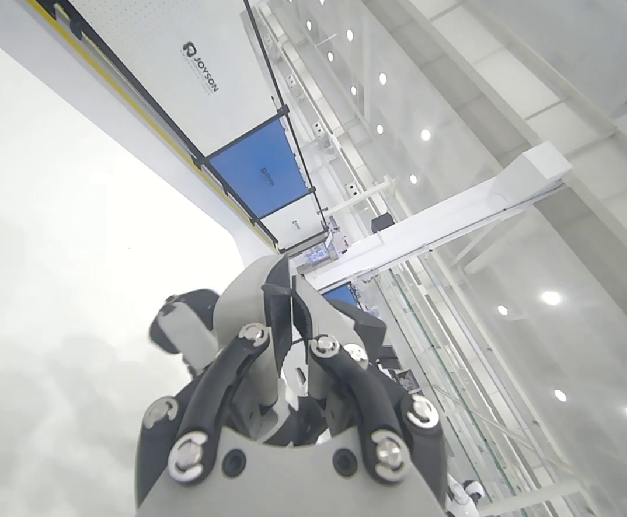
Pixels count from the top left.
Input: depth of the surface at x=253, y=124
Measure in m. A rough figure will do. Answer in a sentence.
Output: Along the camera's viewing axis, the surface at x=253, y=124 is 2.4 m out.
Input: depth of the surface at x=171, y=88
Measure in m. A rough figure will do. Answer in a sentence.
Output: Along the camera's viewing axis, the surface at x=171, y=88 is 1.9 m out.
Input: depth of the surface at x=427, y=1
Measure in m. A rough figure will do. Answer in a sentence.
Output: Along the camera's viewing axis, the surface at x=427, y=1 is 4.1 m out.
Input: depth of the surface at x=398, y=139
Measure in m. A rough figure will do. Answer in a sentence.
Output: Along the camera's viewing axis, the surface at x=398, y=139 is 5.5 m out.
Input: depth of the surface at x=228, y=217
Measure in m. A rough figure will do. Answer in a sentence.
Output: Along the camera's viewing axis, the surface at x=228, y=217 is 2.8 m out.
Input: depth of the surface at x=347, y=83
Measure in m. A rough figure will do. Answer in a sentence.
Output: Along the camera's viewing axis, the surface at x=347, y=83 is 6.4 m out.
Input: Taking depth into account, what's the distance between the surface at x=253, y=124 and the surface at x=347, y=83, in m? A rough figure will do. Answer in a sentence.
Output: The 3D distance between the surface at x=253, y=124 and the surface at x=347, y=83 comes to 5.1 m.
